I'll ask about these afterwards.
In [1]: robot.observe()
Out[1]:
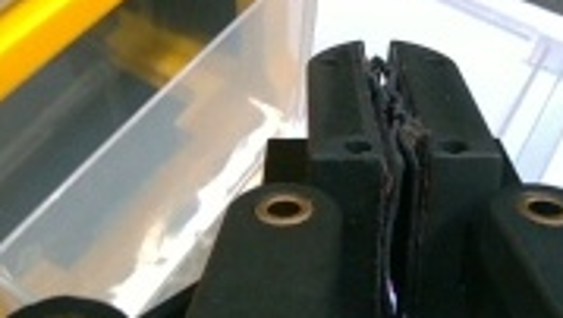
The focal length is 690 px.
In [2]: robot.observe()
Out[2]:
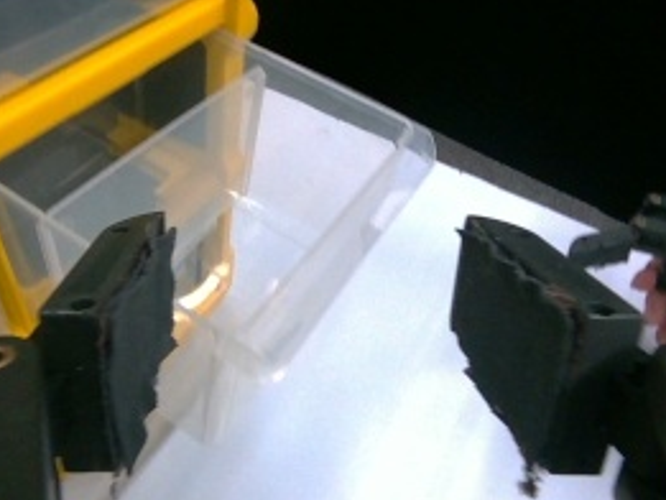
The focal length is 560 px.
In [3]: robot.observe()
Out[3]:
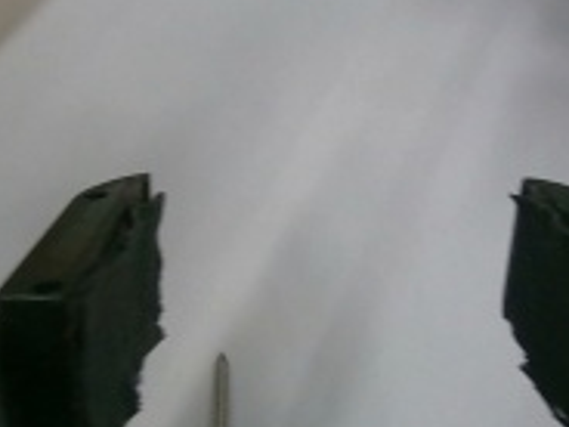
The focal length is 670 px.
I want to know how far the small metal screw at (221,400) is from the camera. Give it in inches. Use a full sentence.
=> Measured from the camera, the small metal screw at (221,400) is 6.9 inches away.
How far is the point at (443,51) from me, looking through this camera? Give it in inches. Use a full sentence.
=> The point at (443,51) has a depth from the camera of 9.9 inches.
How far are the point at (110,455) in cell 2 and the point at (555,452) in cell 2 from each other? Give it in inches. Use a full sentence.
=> distance from the point at (110,455) in cell 2 to the point at (555,452) in cell 2 is roughly 2.5 inches
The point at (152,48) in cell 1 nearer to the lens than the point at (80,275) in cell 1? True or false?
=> false
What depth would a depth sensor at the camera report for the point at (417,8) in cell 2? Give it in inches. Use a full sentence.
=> The distance between the camera and the point at (417,8) in cell 2 comes out to 49.4 inches.
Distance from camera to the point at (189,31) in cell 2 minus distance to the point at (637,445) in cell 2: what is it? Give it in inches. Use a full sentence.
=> Relative to the camera, the point at (189,31) in cell 2 is deeper than the point at (637,445) in cell 2 by 5.1 inches.
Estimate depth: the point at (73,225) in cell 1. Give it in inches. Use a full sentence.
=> The point at (73,225) in cell 1 lies at roughly 5.9 inches from the camera.
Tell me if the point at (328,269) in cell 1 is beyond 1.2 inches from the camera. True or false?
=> true
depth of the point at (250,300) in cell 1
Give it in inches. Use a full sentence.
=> From where the picture was taken, the point at (250,300) in cell 1 is about 2.4 inches away.
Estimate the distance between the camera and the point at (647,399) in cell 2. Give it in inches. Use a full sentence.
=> The depth at the point at (647,399) in cell 2 is 2.9 inches.
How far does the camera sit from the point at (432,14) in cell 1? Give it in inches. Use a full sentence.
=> The z-distance from the camera to the point at (432,14) in cell 1 is 7.4 inches.
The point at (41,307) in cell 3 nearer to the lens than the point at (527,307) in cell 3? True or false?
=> true
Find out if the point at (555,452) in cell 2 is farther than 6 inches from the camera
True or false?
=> false
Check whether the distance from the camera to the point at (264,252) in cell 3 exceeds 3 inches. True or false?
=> true
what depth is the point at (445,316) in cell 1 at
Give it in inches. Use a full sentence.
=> The distance from the camera to the point at (445,316) in cell 1 is 3.4 inches.
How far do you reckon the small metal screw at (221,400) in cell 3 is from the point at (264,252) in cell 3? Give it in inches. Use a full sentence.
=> The segment joining the small metal screw at (221,400) in cell 3 and the point at (264,252) in cell 3 has a length of 1.8 inches.
